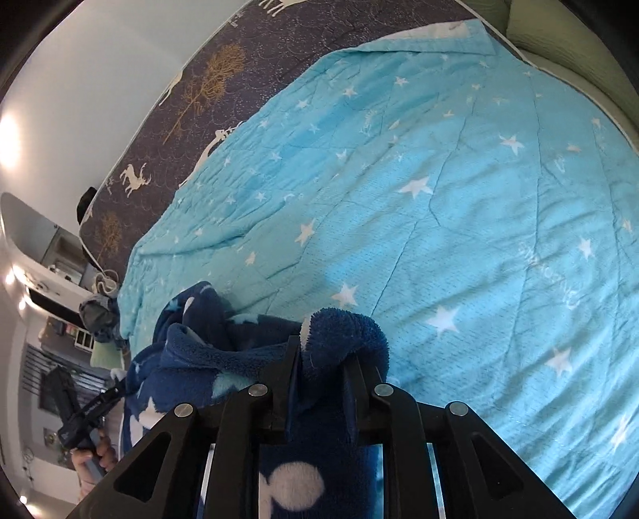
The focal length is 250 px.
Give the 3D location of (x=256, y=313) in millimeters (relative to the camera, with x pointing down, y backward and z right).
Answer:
(32, -233, -64)

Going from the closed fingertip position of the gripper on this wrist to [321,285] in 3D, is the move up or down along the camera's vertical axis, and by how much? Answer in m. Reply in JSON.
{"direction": "up", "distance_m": 0.033}

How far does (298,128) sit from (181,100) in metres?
0.584

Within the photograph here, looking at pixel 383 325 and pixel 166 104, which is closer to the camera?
pixel 383 325

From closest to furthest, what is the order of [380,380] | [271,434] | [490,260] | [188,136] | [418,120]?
[271,434] → [380,380] → [490,260] → [418,120] → [188,136]

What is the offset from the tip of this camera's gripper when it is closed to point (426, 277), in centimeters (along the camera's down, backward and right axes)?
(-3.9, -2.5, 6.8)

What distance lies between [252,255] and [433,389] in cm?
25.3

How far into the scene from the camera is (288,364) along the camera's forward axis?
92 millimetres

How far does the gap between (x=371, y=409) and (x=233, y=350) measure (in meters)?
0.161

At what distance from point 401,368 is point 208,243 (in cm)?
51.3

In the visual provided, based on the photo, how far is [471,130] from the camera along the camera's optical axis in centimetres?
19.3

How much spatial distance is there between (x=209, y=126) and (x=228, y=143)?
6.31 inches

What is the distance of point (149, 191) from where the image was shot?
0.734 meters

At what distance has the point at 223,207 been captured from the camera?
1.634ft

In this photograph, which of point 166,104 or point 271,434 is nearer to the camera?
point 271,434

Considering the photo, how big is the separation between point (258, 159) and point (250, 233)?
0.173 m

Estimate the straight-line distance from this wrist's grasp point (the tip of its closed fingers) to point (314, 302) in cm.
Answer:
7.1

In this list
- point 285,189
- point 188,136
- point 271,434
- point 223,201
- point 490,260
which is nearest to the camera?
point 271,434

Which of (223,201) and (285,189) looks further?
(223,201)

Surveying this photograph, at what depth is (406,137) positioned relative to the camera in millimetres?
237

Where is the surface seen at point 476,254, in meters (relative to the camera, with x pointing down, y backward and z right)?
(-0.018, -0.145, 0.105)

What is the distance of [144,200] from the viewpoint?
0.760 meters

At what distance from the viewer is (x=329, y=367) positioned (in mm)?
96

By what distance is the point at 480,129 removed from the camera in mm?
188

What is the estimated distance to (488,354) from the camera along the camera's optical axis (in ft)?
0.377

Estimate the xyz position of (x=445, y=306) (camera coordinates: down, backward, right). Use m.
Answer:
(0.016, -0.140, 0.076)

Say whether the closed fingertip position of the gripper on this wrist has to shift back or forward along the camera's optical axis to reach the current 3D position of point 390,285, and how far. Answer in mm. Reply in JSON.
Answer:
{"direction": "forward", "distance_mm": 35}
